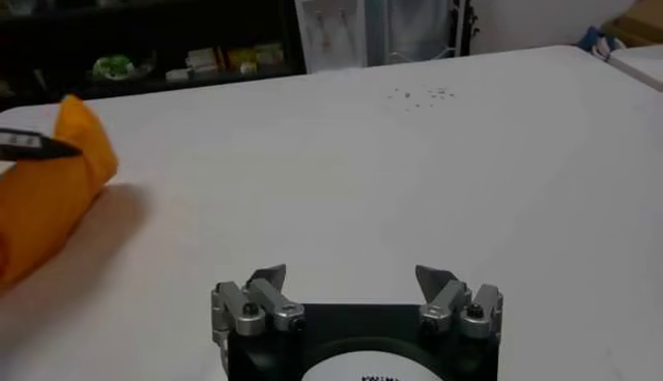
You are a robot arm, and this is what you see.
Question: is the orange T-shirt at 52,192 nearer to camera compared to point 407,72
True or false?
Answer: true

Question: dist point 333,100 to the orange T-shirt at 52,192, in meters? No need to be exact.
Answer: approximately 0.40 meters

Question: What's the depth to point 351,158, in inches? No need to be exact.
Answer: approximately 17 inches

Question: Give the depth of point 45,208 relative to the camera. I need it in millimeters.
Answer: approximately 320 millimeters

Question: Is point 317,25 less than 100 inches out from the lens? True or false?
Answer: true

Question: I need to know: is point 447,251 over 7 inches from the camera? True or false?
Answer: true

